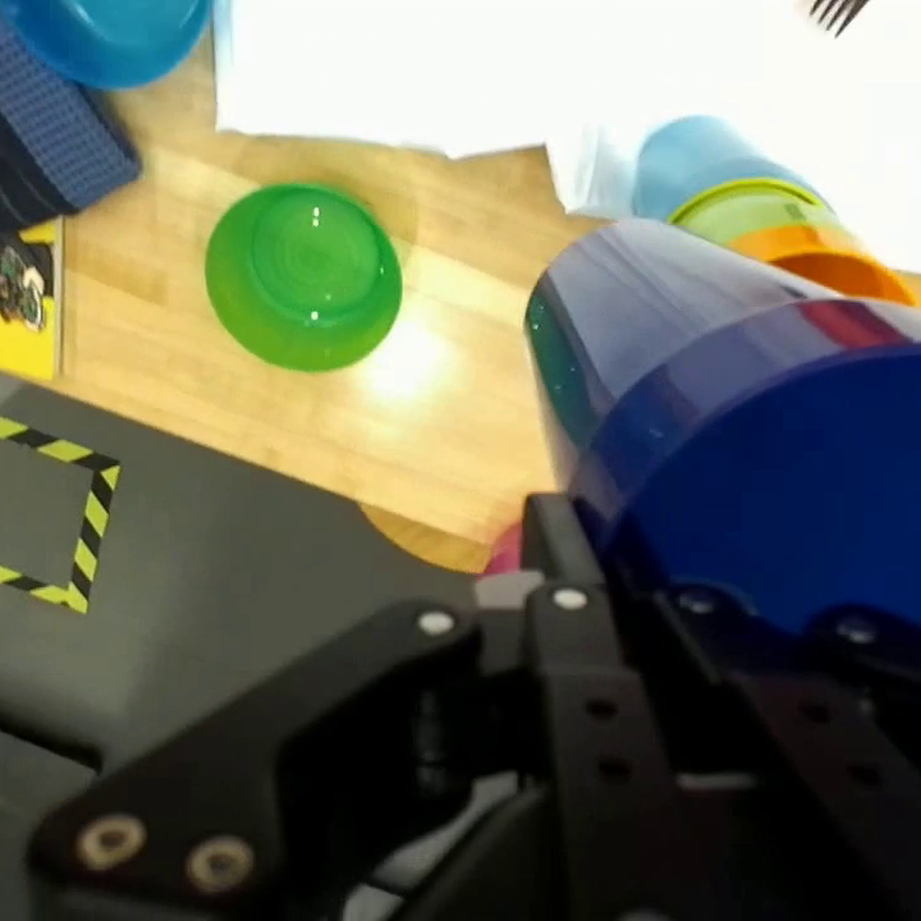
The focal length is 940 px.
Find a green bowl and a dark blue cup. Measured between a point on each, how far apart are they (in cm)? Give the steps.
Green bowl: at (305, 276), depth ≈ 60.4 cm
Dark blue cup: at (876, 500), depth ≈ 19.5 cm
Difference in the image plane ≈ 21.0 cm
Depth difference = 60.4 − 19.5 = 40.9 cm
Distance = √(difference in the image plane² + depth difference²) = √(21.0² + 40.9²) = 46.0 cm
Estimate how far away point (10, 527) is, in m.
2.109
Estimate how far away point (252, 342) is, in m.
0.591
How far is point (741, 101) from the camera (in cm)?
51.5
